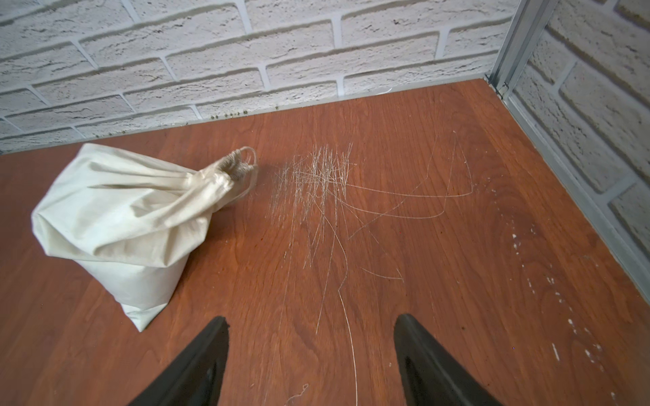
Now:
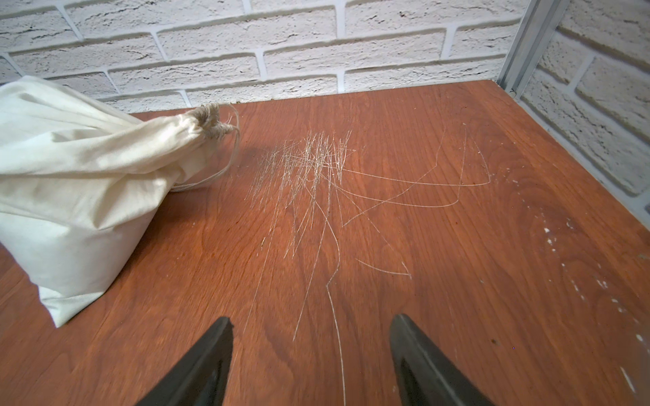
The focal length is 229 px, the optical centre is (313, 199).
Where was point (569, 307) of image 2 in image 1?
[522, 300]
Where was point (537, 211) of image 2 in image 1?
[508, 219]
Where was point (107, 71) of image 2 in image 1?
[122, 94]
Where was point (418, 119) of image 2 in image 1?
[413, 127]
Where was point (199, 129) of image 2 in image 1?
[231, 183]
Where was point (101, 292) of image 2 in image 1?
[165, 303]
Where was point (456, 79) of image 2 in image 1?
[450, 76]
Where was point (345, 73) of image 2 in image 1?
[344, 78]
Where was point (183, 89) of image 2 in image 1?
[193, 104]
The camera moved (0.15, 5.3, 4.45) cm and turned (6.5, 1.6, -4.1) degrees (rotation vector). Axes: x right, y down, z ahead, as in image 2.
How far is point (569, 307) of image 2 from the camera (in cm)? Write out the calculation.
Same point in image 1: (522, 300)
Lens distortion: small, but non-square pixels can throw off triangulation
Depth ≈ 15.6 cm
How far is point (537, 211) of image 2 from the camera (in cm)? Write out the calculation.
Same point in image 1: (508, 219)
Lens distortion: small
Without the rotation = (508, 219) rotated by (-6.5, -1.6, 4.1) degrees = (498, 259)
Shift in y = 259 − 211 = 48 px
Pixels from centre = 259 − 199 = 60 px
Depth = (focal length × move down − pixels from centre × move ahead) / shift = (229 × 5.3 − 60 × 4.45) / 48 = (1213.7 − 267) / 48 = 946.7 / 48 = 19.7 cm
